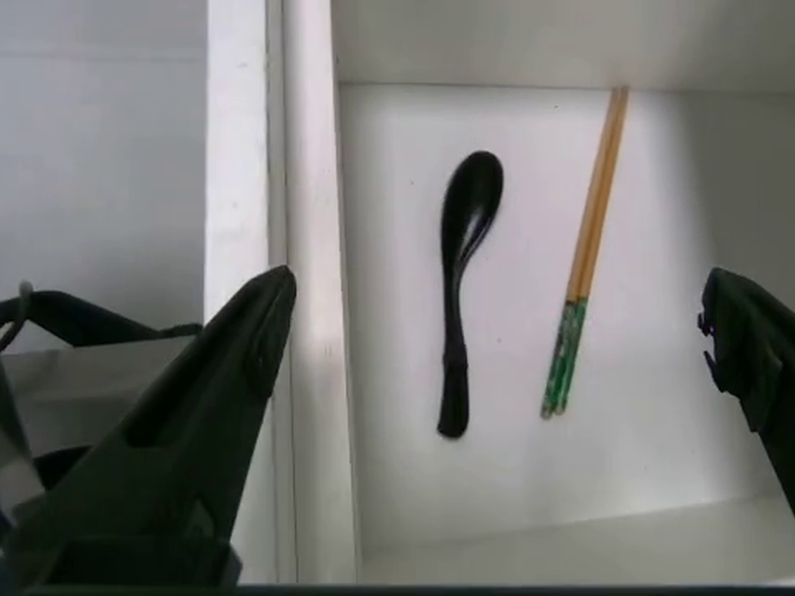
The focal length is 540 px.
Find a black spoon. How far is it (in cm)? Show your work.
Pixel: (474, 189)
Edge pixels: (439, 429), (479, 151)
Size in pixels = sqrt((479 - 439)^2 + (429 - 151)^2) = 281 px
True size ≈ 16.0 cm
Distance = focal length * true size / size in pixels = 540 * 16.0 / 281 = 30.7 cm
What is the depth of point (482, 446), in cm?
30.0
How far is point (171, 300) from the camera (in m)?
0.647
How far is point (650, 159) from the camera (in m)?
0.347
